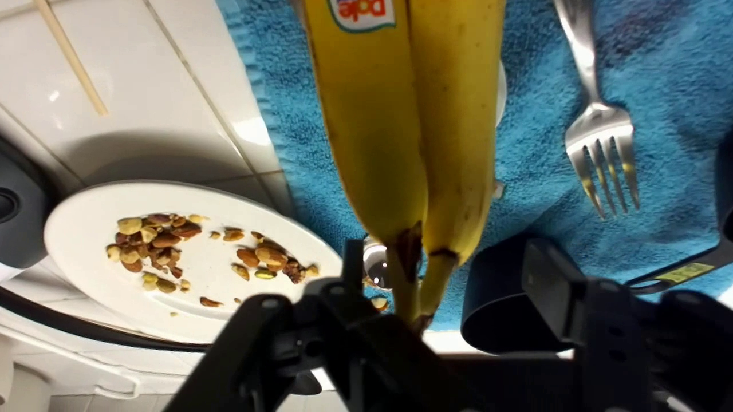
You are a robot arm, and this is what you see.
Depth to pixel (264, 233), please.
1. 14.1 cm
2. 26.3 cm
2
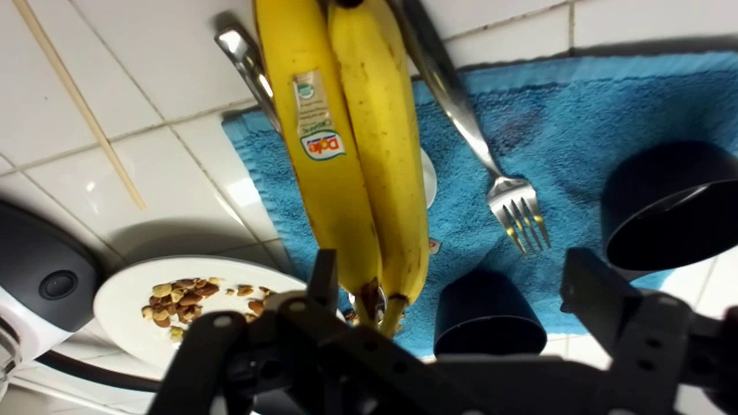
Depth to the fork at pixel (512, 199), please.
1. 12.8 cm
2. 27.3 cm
2
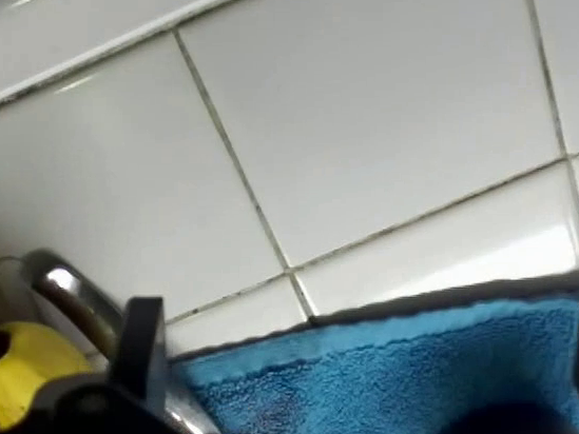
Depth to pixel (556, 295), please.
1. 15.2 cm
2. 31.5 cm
2
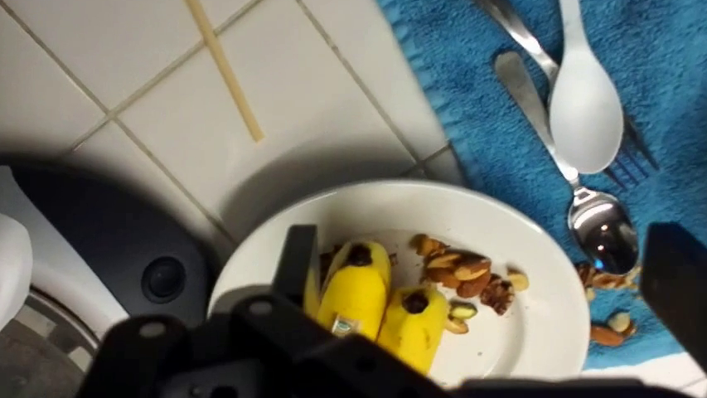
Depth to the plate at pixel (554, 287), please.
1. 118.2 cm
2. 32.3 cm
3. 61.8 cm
2
